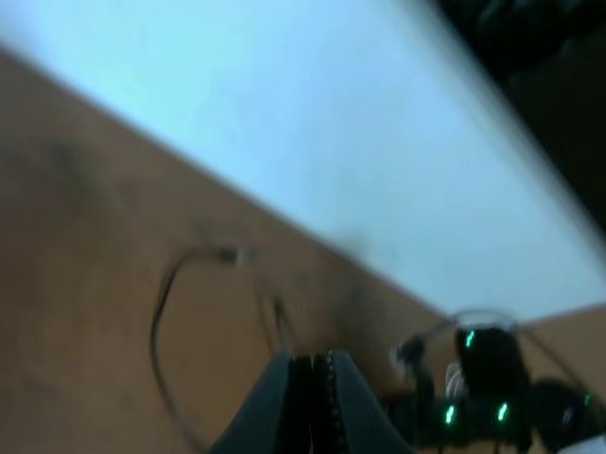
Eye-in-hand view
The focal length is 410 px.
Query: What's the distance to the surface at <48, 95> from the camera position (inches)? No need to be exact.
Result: Around 19 inches.
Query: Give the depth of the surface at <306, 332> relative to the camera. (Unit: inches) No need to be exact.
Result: The camera is 26 inches from the surface at <306, 332>.
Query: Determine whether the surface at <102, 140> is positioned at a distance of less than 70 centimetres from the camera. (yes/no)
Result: Yes.
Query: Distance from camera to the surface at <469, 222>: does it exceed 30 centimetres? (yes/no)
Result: Yes.
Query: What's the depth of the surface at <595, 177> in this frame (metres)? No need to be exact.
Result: Estimated at 0.69 metres.
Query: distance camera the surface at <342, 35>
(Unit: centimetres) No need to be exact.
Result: 46 centimetres from the camera.
